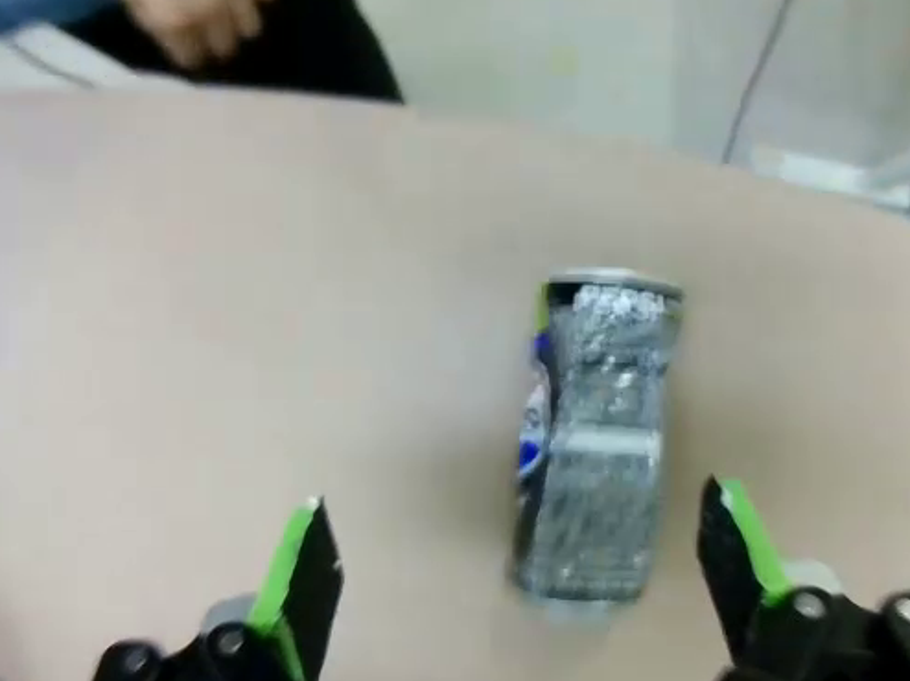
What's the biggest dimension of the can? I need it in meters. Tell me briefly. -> Around 0.107 m, longest side.
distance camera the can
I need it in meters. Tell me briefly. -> Close to 0.207 m.
